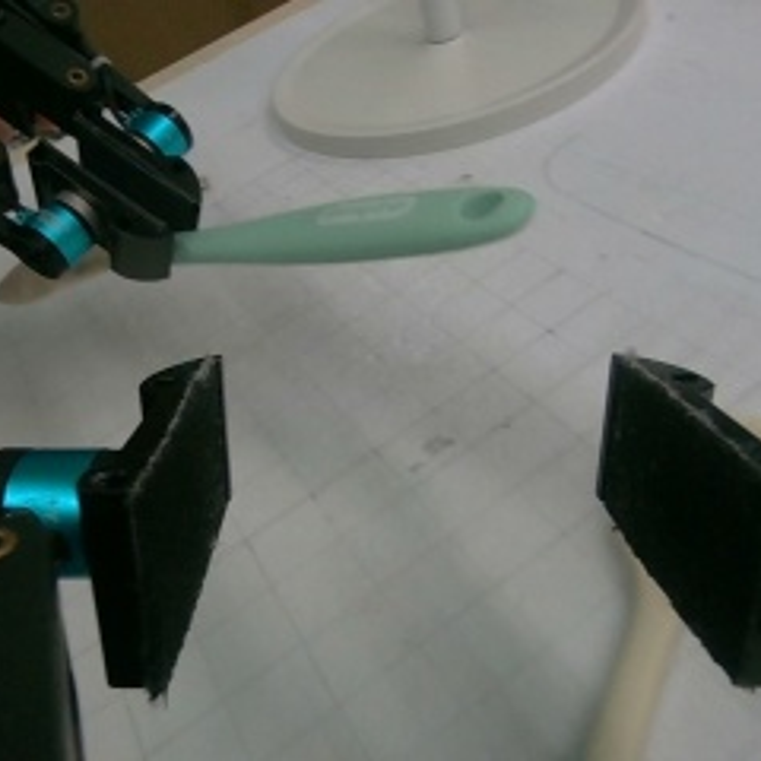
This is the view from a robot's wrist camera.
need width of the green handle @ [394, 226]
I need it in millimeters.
11 mm
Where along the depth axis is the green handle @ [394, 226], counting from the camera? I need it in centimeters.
13.2 cm
